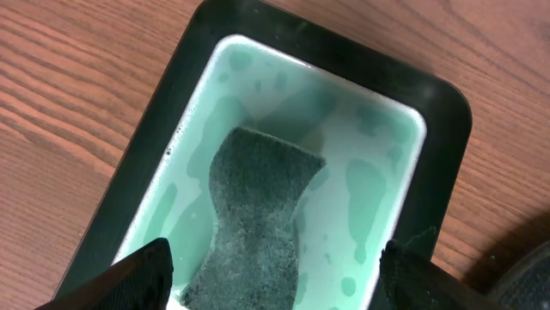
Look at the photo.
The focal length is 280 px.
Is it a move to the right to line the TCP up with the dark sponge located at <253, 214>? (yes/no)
no
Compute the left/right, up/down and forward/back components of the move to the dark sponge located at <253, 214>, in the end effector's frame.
left 1.3 centimeters, down 3.2 centimeters, forward 6.2 centimeters
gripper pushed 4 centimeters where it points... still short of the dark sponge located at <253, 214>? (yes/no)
yes
